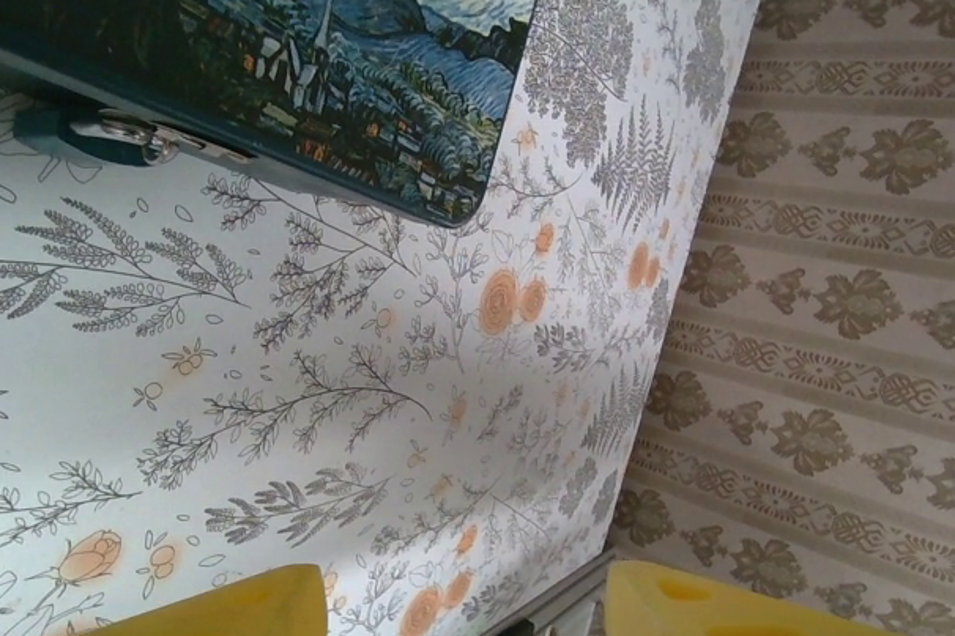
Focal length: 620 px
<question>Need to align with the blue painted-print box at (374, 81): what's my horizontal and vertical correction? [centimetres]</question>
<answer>2.1 to the left, 6.9 up</answer>
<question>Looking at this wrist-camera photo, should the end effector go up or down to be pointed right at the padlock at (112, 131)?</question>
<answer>up</answer>
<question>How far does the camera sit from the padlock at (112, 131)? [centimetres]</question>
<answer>13.2</answer>
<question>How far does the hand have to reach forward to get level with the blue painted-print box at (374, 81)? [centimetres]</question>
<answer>8.6</answer>
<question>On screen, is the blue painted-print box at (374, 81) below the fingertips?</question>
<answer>no</answer>
